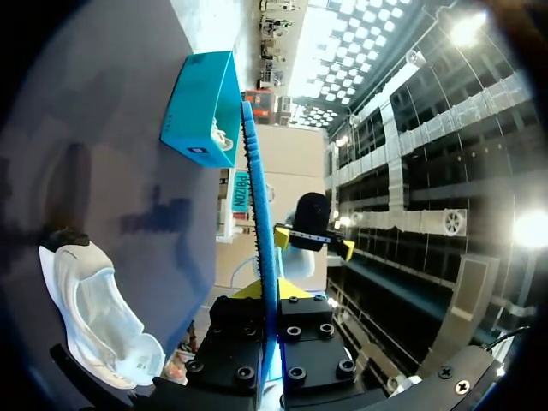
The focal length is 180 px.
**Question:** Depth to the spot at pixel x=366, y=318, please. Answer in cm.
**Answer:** 470.8

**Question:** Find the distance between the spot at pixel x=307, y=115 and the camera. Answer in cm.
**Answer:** 691.8

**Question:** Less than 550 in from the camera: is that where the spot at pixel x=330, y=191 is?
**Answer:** Yes

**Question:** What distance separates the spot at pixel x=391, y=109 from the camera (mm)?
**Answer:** 4197

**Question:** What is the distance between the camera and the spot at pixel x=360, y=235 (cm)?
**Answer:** 597.2

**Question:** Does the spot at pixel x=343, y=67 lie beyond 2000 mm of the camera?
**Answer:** Yes

